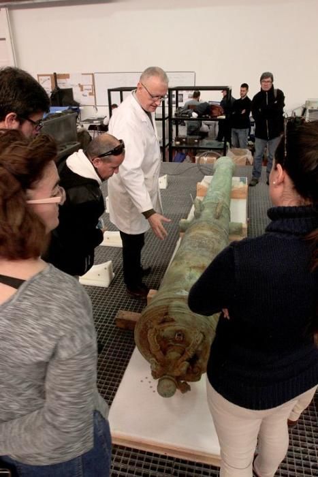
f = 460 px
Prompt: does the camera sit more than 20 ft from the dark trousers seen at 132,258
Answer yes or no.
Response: no

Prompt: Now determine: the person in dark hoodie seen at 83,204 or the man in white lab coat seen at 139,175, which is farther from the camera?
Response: the man in white lab coat

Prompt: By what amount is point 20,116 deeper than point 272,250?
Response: 2.3 ft

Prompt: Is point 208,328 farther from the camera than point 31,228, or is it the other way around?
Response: point 208,328

